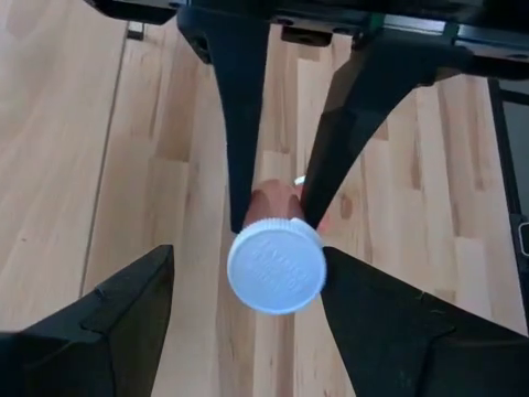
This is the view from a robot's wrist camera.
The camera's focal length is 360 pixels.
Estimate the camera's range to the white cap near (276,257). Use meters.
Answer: 0.095 m or so.
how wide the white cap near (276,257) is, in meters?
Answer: Around 0.026 m across.
